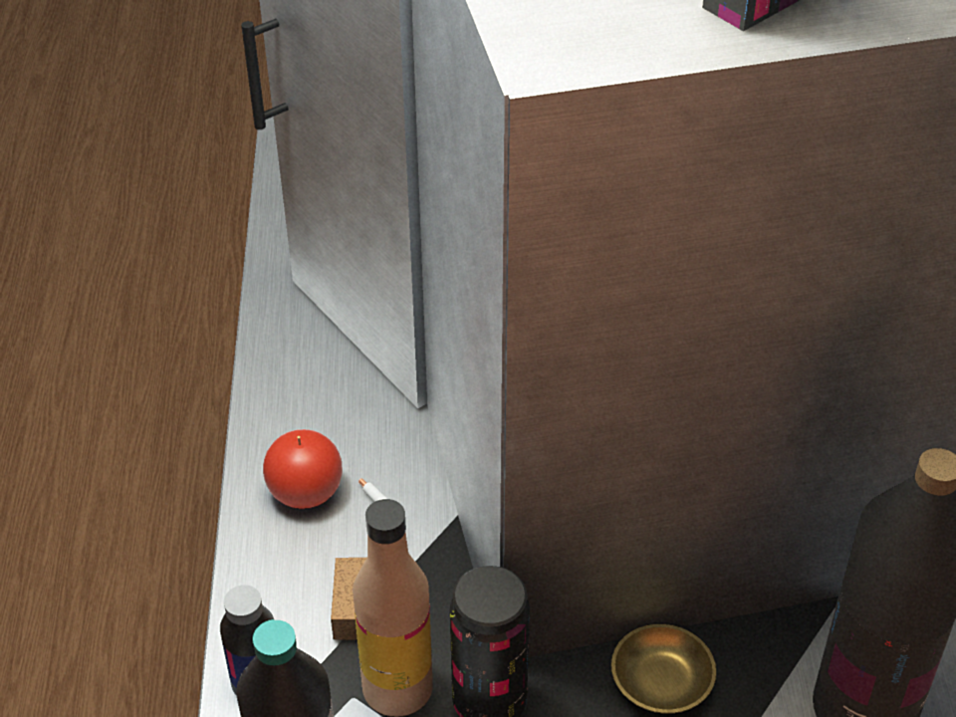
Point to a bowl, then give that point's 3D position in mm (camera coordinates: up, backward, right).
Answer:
(663, 668), at (-265, -1350, 159)

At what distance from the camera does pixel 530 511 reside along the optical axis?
122.0 centimetres

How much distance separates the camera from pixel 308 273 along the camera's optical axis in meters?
1.648

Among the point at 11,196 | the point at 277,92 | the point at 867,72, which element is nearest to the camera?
the point at 867,72

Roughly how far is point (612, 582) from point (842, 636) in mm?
193

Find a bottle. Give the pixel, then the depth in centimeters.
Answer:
(894, 599), 115.7 centimeters

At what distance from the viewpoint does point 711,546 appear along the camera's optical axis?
1.308 meters

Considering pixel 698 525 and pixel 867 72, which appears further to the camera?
pixel 698 525

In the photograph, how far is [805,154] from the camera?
1.022 m

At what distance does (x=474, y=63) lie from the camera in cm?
101.7

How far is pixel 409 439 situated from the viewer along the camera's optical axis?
154.2cm

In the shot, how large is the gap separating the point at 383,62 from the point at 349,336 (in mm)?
404

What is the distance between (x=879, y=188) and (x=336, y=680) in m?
0.622

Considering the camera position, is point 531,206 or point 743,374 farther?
point 743,374

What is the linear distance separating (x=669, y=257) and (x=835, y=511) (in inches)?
14.19

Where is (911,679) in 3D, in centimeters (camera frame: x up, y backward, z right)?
(-24.9, -122.5, 33.6)

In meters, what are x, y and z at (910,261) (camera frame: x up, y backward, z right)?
(0.069, -1.117, 0.306)

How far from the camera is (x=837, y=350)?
3.830 ft

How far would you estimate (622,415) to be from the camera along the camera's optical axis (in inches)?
45.86
